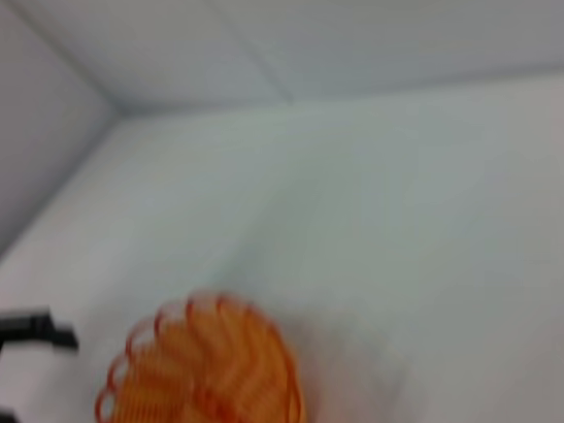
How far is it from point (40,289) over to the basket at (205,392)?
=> 33.9 centimetres.
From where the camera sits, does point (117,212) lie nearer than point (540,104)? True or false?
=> False.
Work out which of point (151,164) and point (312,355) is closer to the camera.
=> Point (312,355).
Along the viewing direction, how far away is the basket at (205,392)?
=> 41.2 centimetres.
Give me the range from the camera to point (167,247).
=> 57.7 centimetres.
